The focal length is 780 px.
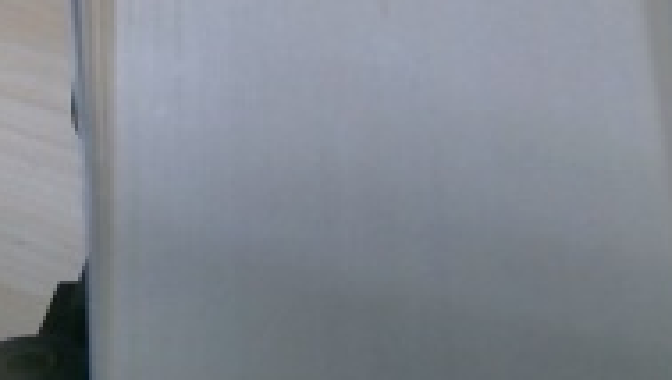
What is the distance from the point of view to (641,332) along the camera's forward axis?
69 mm

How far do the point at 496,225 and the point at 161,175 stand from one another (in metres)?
0.029

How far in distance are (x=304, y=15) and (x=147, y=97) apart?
1.6 centimetres

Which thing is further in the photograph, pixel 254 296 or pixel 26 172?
pixel 26 172

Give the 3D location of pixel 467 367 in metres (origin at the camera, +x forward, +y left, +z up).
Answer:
(0.066, -0.011, -0.015)

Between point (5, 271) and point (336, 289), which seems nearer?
point (336, 289)

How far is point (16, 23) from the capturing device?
335 mm

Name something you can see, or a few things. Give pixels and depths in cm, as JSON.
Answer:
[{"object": "page block", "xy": [410, 179], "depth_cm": 6.9}]

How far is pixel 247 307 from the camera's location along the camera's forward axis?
65mm

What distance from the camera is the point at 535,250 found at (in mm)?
69

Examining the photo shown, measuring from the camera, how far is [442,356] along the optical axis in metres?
0.066

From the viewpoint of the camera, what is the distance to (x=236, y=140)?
6.8 centimetres

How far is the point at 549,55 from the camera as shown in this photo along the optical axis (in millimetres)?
72

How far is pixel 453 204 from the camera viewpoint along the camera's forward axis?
0.226ft

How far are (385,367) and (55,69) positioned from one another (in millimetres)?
303

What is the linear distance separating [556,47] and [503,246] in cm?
1.9

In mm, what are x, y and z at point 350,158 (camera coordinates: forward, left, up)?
(68, -1, 3)
